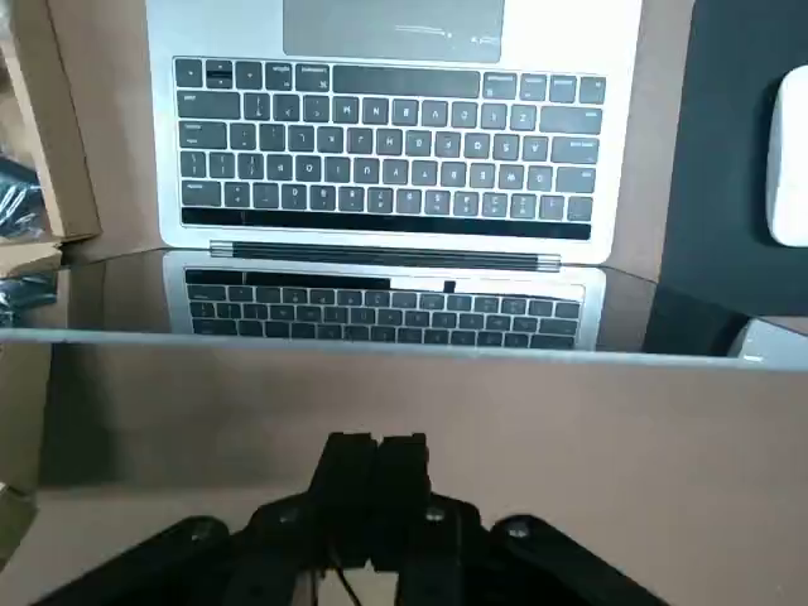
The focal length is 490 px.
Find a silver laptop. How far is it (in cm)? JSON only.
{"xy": [394, 142], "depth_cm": 31.5}
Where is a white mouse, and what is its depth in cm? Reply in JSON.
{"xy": [787, 182], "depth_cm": 30.5}
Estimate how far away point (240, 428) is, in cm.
36.3
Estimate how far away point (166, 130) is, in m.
0.314
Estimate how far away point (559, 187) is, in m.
0.321
